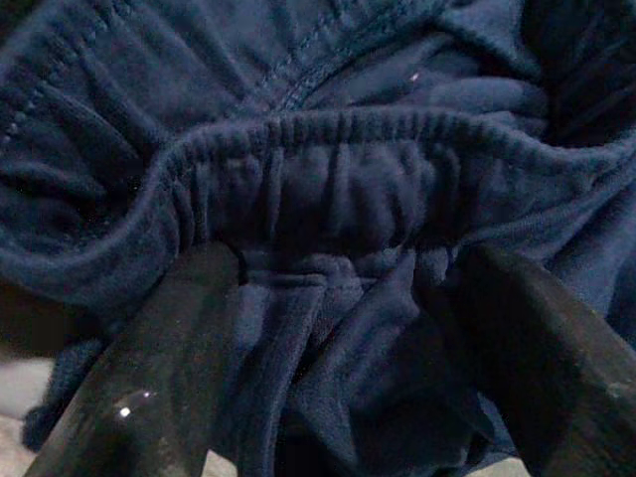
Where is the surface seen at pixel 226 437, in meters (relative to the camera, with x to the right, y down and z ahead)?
(-0.022, 0.045, 0.092)

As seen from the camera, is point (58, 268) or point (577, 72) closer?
point (58, 268)

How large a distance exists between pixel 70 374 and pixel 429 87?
0.100m

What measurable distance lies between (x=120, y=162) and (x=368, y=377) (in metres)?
0.073

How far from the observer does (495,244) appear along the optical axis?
0.303ft

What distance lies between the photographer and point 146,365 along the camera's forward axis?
0.183ft

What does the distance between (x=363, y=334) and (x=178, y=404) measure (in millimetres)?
46

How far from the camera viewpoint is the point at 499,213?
0.299 feet

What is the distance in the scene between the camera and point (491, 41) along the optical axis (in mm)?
97

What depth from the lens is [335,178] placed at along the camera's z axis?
0.085 metres

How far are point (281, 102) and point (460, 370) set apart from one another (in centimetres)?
7.5

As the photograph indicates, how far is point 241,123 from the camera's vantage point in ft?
0.266

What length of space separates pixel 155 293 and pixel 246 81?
0.053 metres

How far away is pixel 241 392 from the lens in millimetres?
88

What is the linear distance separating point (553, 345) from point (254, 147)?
64 mm

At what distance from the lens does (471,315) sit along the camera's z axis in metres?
0.090

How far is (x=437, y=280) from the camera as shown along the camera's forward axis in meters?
0.097

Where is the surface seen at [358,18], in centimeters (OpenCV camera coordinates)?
(0.8, -4.9, 9.0)

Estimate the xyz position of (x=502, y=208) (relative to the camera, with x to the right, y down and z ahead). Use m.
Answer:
(0.040, -0.007, 0.090)

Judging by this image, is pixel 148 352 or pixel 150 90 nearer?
pixel 148 352

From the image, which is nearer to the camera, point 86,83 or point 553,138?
point 86,83
